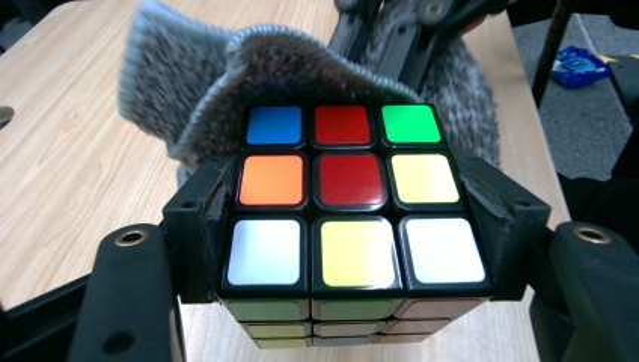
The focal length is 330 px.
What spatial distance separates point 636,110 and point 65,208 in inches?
60.15

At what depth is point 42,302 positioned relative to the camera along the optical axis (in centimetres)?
6.3

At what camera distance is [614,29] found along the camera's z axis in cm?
139.2

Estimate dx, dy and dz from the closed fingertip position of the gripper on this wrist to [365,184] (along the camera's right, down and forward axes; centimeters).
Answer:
(0.2, -0.5, -2.5)

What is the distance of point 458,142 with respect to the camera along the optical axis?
12.5 centimetres

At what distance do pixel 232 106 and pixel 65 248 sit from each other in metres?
0.216

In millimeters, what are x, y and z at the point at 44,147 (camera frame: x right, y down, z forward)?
(-254, -31, 300)

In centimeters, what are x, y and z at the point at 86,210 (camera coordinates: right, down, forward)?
(-17.9, 2.3, 25.0)

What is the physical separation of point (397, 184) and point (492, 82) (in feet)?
0.808

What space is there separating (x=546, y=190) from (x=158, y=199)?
0.274 metres

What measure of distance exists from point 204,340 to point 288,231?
0.472 feet

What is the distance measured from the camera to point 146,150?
281 mm

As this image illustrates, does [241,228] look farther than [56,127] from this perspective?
No

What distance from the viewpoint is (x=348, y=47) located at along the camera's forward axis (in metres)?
0.119

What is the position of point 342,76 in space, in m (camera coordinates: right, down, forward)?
(0.008, -0.033, 0.104)

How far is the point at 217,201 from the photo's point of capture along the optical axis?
80 mm

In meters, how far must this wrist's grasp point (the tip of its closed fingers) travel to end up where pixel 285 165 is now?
0.031

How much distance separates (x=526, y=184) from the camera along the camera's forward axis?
218 millimetres

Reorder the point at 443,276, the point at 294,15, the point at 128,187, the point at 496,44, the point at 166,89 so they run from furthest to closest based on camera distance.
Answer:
the point at 294,15, the point at 496,44, the point at 128,187, the point at 166,89, the point at 443,276

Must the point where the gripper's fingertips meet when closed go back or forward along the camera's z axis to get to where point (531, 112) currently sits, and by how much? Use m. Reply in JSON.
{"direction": "forward", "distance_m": 0.142}

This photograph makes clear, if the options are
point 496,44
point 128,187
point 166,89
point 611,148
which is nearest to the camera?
point 166,89

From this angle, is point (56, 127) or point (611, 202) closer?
point (611, 202)

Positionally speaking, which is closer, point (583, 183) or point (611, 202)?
point (611, 202)

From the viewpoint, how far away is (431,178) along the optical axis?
87mm

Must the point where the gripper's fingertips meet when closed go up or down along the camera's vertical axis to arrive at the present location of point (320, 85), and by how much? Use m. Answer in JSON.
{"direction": "up", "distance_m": 0.037}

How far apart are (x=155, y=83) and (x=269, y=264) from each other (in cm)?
6.8

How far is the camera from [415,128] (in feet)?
0.319
